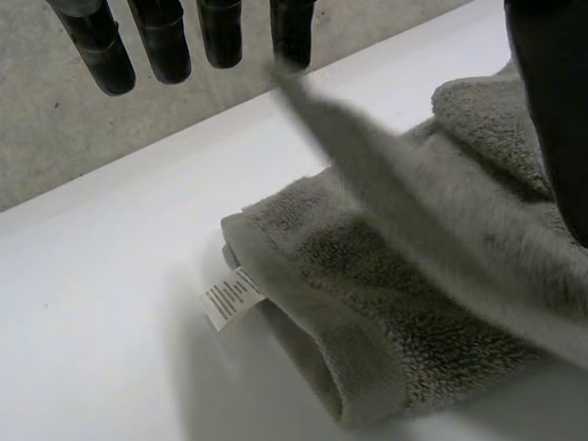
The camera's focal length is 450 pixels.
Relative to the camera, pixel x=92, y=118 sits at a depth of 0.633 m.
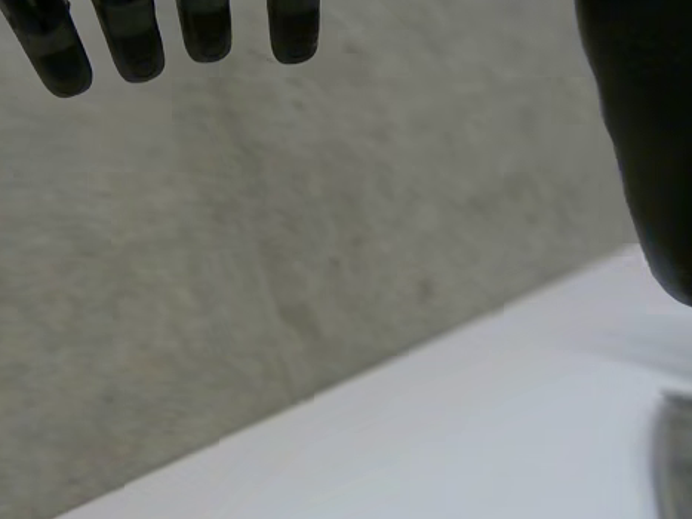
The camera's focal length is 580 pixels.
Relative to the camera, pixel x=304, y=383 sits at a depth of 0.739 m.
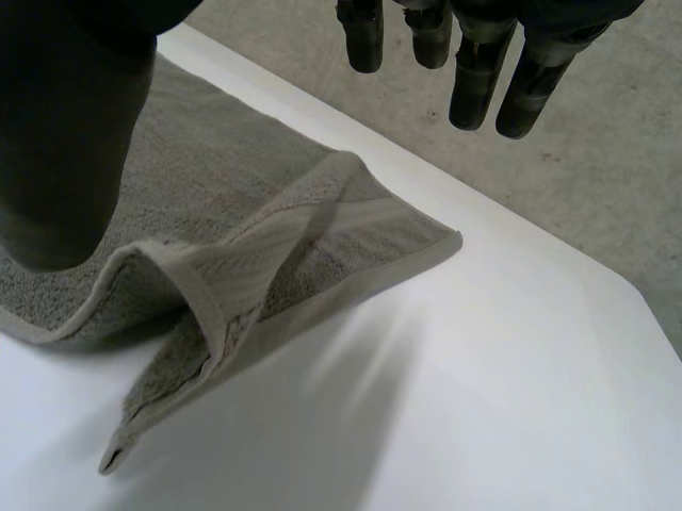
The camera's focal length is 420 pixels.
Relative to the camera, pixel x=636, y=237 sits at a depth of 0.682 m.
